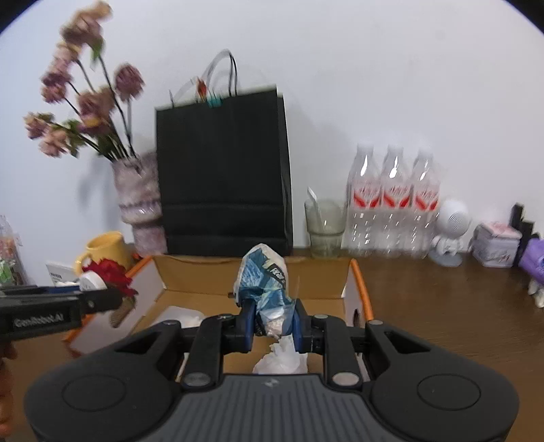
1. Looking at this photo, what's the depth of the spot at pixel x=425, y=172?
41.8 cm
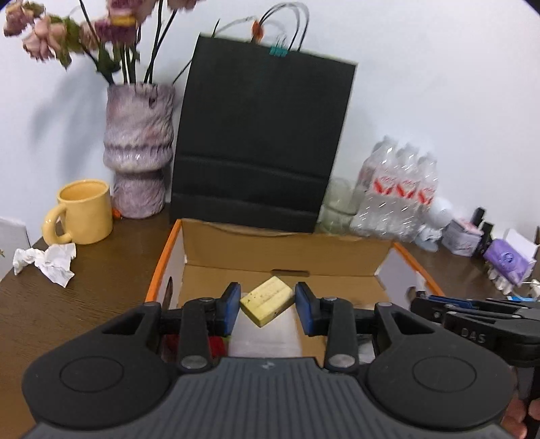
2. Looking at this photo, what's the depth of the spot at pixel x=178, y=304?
27.6 cm
